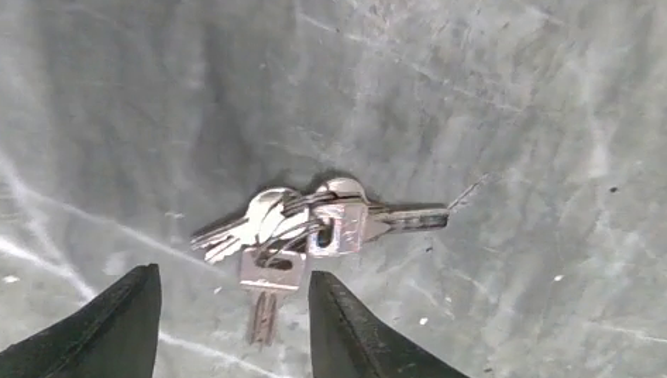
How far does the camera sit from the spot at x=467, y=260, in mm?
around 189 mm
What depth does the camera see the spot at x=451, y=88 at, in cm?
around 15.6 cm
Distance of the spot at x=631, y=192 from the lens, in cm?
around 18.8 cm
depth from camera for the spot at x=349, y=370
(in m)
around 0.089 m
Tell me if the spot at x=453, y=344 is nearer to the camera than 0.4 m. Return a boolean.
true
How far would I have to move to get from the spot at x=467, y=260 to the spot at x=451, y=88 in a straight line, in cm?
around 5.8 cm
